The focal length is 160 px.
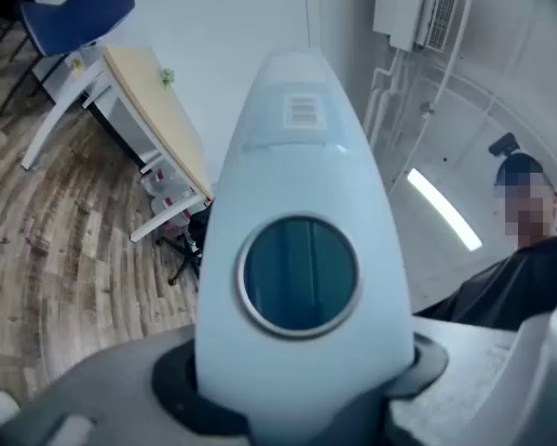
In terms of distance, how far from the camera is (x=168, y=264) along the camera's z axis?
1463 mm

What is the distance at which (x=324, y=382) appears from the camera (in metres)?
0.057

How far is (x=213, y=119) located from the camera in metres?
1.584

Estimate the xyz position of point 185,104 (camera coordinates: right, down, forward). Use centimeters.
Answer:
(-93.5, -117.1, 133.0)

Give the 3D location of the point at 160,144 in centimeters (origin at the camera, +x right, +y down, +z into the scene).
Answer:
(-61.4, -41.0, 72.0)

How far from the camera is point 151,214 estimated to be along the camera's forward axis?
153.9 cm

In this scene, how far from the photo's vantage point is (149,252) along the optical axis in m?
1.283

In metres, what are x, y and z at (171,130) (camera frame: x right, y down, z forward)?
(-0.654, -0.563, 0.840)

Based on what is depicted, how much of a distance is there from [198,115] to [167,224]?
120.4 centimetres

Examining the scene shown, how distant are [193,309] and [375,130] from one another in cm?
313.9

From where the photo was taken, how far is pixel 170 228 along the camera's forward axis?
1689mm

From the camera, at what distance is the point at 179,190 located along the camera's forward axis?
1.645 m

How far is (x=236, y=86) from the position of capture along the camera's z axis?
1411mm

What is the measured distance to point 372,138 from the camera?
203.4 cm
